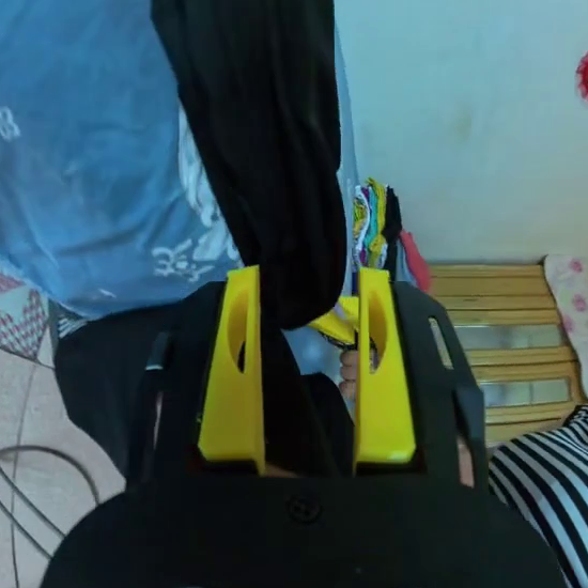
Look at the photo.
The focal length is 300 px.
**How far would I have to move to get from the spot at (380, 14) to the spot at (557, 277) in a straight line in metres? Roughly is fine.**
2.6 metres

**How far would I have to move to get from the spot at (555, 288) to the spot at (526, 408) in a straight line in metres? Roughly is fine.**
1.1 metres

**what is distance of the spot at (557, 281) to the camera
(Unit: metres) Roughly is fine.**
2.1 metres

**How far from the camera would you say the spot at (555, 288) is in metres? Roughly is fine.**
2.1 metres

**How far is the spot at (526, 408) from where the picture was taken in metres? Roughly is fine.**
1.9 metres

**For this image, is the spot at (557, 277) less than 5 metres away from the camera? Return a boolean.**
true

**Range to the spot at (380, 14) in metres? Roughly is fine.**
1.0 metres

